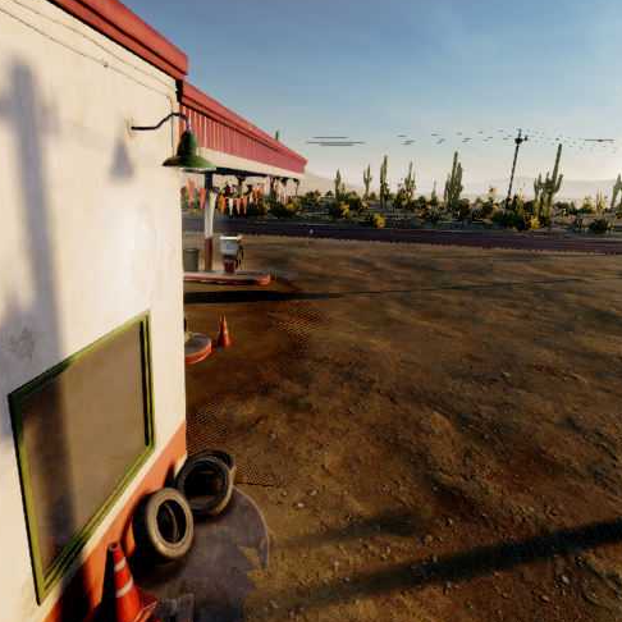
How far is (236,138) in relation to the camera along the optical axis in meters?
6.62

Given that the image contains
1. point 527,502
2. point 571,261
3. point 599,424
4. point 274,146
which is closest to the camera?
point 527,502

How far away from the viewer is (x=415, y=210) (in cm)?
5420

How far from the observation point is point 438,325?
12.0 meters

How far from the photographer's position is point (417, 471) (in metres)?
5.90

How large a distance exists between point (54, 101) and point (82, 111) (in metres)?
0.28

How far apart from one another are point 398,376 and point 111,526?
6148 mm

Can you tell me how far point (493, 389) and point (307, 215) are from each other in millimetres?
34295

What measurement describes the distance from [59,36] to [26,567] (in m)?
3.40

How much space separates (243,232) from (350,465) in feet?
75.9

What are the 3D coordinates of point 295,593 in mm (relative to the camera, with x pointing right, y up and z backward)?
(-155, -2705, -4092)

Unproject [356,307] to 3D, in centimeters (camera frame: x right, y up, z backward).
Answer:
(148, 14, -1339)

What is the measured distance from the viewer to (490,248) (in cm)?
2512

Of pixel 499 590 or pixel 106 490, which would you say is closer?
pixel 106 490

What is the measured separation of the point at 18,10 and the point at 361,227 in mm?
33411

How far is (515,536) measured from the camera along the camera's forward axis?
4.90 meters

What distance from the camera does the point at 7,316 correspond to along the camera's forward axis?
233cm

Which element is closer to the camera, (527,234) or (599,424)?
(599,424)

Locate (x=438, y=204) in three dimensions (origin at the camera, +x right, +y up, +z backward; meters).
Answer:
(20.83, 17.63, -66.30)

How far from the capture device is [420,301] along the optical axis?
46.7ft

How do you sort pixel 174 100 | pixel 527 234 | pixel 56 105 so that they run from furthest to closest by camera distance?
pixel 527 234, pixel 174 100, pixel 56 105

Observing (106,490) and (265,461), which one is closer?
(106,490)

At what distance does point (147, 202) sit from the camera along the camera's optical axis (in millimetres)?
3832
